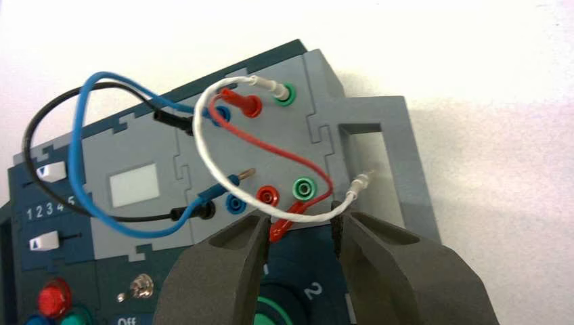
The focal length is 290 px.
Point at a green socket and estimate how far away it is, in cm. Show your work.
Location: (304, 187)
Edge pixels: (292, 189), (316, 189)
Apparent size = 316 − 292 = 24 px
True size ≈ 1.3 cm
Distance from the camera = focal length × true size ÷ apparent size = 290 × 1.3 ÷ 24 = 15.7 cm
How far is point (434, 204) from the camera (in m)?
0.21
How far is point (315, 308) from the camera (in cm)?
15.6
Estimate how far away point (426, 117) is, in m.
0.22
